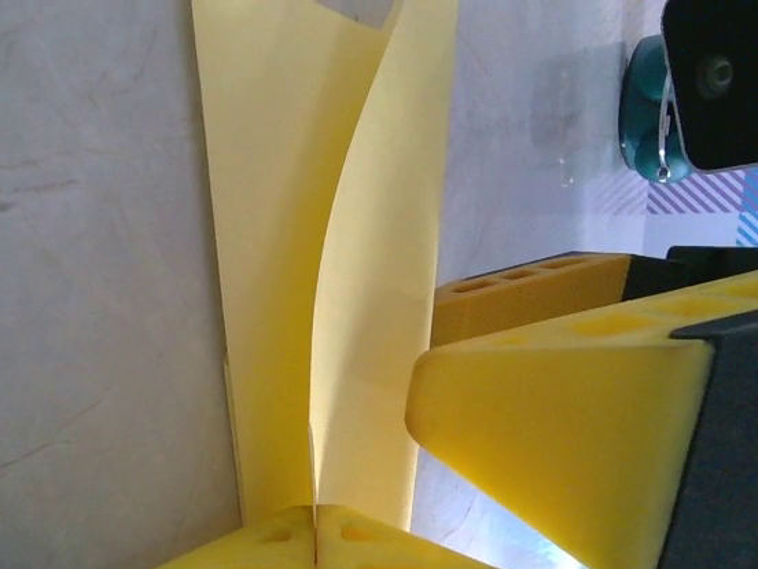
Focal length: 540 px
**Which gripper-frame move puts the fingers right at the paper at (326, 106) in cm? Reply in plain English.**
Travel 0.2 cm right, 6.7 cm up and 3.3 cm forward.

